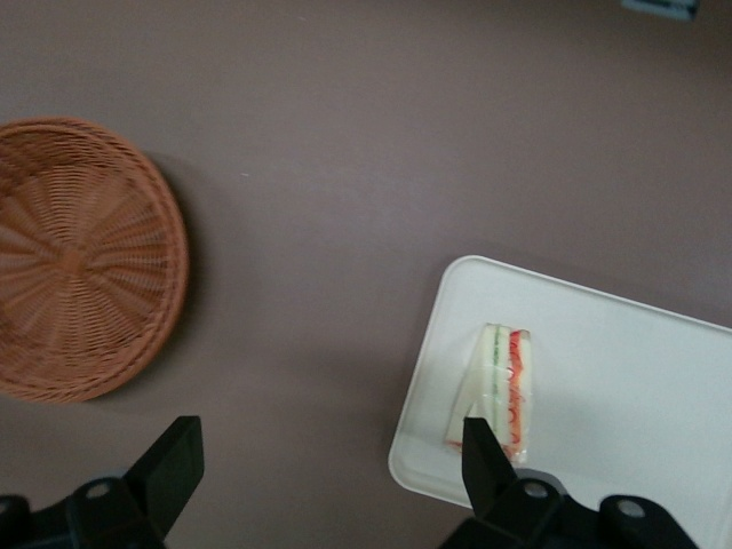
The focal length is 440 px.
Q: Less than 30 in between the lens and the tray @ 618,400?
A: Yes
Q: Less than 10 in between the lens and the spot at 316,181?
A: No
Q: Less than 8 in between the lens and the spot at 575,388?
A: No
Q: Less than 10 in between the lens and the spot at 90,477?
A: No
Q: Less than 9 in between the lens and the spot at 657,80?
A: No
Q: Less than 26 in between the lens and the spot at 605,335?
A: Yes
